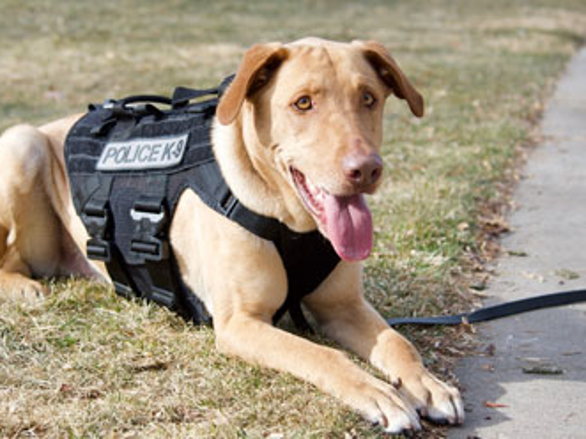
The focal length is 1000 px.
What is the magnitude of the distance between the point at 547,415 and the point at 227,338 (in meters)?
1.09

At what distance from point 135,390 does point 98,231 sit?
3.11 feet

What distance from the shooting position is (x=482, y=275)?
472cm

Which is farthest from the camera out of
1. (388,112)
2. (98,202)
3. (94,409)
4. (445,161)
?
(388,112)

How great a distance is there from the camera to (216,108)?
347 centimetres

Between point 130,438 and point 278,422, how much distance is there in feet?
1.46

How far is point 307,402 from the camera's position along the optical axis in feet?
10.2

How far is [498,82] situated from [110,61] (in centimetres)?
473

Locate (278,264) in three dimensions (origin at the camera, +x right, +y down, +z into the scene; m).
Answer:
(-0.05, 0.16, 3.50)

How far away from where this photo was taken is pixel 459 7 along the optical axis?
21852 millimetres

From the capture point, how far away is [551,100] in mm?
10377

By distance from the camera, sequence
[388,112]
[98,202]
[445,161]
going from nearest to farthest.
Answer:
[98,202] → [445,161] → [388,112]

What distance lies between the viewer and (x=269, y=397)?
315cm

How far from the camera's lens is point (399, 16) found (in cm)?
1952

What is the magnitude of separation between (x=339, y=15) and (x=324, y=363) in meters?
16.8

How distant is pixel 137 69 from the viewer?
11792mm

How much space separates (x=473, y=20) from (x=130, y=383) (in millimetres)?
16914

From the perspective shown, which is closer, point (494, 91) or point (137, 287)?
point (137, 287)

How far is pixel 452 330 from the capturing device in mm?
3928

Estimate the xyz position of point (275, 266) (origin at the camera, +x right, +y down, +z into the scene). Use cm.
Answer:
(-6, 16, 350)

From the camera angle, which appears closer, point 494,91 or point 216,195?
point 216,195

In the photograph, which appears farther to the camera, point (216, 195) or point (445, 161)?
point (445, 161)

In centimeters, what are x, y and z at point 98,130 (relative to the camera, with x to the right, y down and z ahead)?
(-82, -37, 415)
